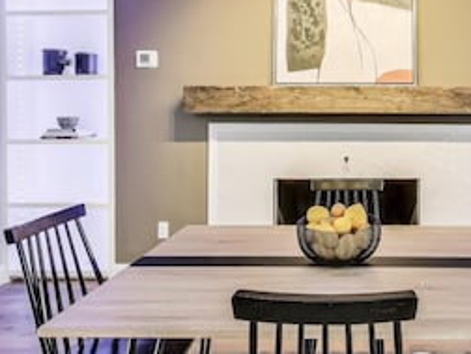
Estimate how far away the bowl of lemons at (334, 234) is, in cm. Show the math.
Endpoints: (296, 234), (381, 234)
Actual size ≈ 26.8 cm
Size in pixels = 381 − 296 = 85 px
Focal length ≈ 590 px
Depth = focal length × actual size ÷ size in pixels = 590 × 26.8 ÷ 85 = 186.0 cm
